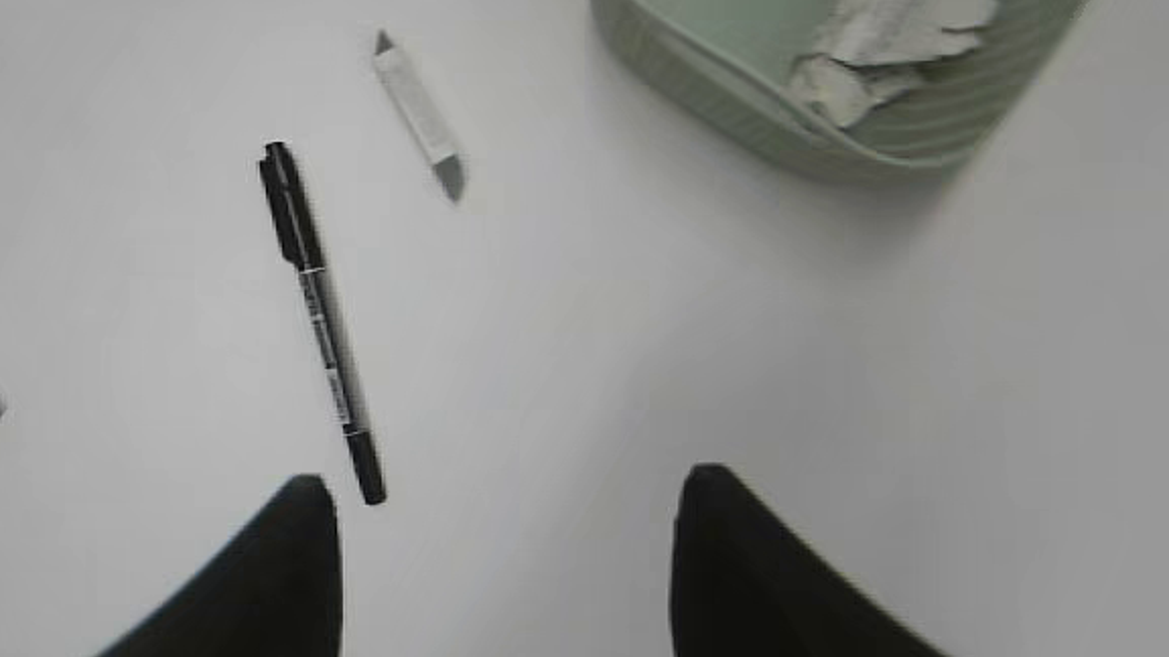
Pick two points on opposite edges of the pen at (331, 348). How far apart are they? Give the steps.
True size: about 13.6 cm
Edges: (270, 145), (378, 503)
Size in the image = sqrt((378 - 270)^2 + (503 - 145)^2) = 374 px
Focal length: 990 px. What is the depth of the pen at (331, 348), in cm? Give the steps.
Distance = focal length * true size / size in the image = 990 * 13.6 / 374 = 36.0 cm
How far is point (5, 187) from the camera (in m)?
0.361
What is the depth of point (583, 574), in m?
0.376
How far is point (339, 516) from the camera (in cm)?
37.0
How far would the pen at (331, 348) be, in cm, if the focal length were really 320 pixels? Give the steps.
Distance = focal length * true size / size in the image = 320 * 13.6 / 374 = 11.6 cm
